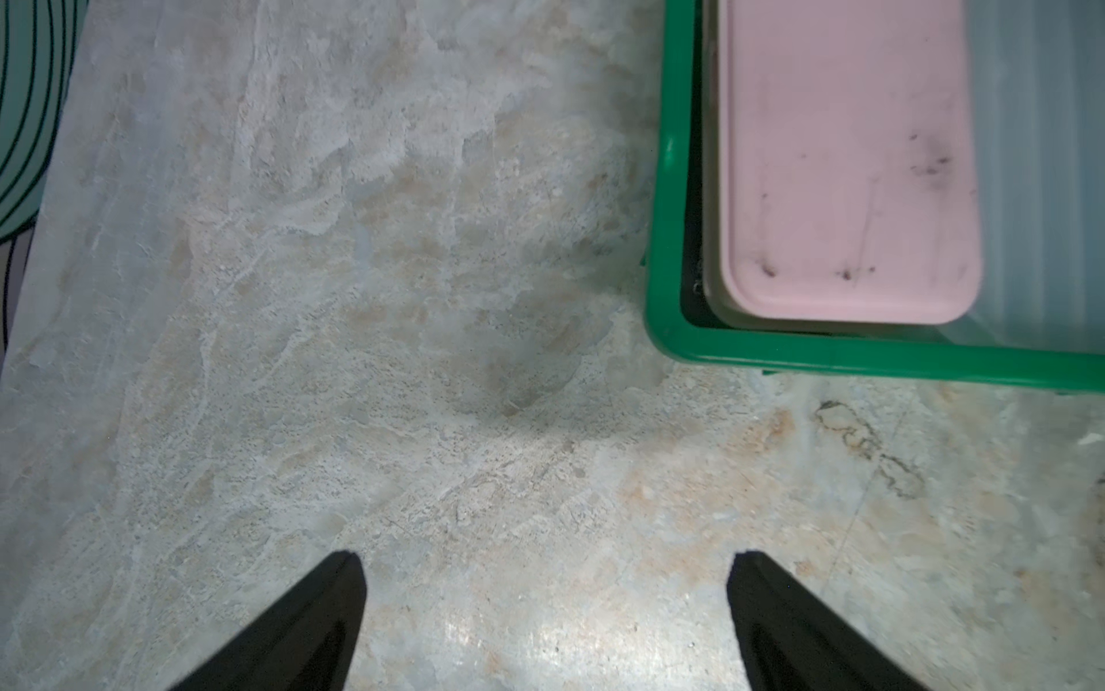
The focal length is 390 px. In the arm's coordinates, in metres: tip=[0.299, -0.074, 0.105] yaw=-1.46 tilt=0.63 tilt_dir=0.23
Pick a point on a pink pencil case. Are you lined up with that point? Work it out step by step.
Pink pencil case: at (842, 234)
Going straight down, the gripper lands at: (565, 489)
Gap right in the image ≈ 0.108 m
Gap up in the image ≈ 0.098 m
Image right, in the arm's axes = (cos(yaw), sin(yaw)) = (cos(-1.46), sin(-1.46)) = (0.111, -0.994)
Image up, in the arm's axes = (-sin(yaw), cos(yaw)) = (0.994, 0.111)
Move = gap right * image right + gap up * image up = 0.108 * (0.111, -0.994) + 0.098 * (0.994, 0.111) = (0.109, -0.096) m
Goal = tip + move = (0.299, -0.074) + (0.109, -0.096) = (0.408, -0.170) m
Distance to move = sqrt(0.109^2 + (-0.096)^2) = 0.145 m
Lined up (within 0.02 m)? 0.145 >= 0.02, so no
